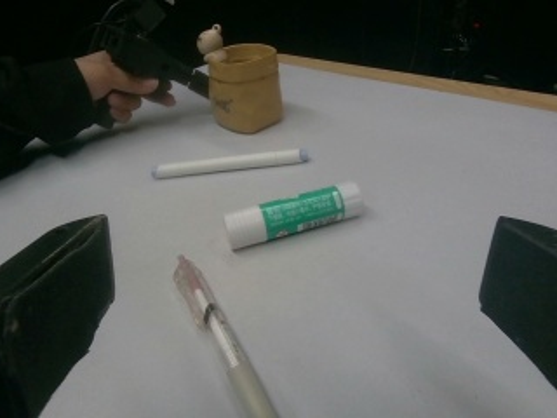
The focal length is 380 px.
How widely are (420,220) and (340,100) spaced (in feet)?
0.784

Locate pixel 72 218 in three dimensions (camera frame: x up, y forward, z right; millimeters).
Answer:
(-8, 310, -175)

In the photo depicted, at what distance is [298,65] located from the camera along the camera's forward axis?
2.164 feet

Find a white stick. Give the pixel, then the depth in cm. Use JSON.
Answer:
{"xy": [228, 162], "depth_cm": 34.4}

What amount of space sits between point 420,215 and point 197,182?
0.616ft

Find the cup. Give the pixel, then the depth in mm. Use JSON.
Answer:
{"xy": [246, 86], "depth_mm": 382}

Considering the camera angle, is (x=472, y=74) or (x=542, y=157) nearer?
(x=542, y=157)

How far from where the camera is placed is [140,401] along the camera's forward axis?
179 millimetres

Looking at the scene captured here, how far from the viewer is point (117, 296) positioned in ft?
0.768

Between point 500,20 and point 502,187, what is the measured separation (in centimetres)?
190.5

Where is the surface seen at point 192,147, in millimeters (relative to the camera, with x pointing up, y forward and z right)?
(66, 401, -93)

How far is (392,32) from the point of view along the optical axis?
1489mm

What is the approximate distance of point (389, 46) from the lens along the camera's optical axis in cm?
152.1

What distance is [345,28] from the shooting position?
4.877ft

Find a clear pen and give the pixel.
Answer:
(225, 340)

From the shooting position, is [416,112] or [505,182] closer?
[505,182]

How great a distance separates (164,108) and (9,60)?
0.606ft

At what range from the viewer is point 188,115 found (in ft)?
1.550

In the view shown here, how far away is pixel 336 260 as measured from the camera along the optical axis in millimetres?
244

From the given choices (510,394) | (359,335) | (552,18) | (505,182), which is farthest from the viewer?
(552,18)

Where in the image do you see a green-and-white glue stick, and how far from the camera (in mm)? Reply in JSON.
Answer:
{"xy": [293, 213], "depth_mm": 254}
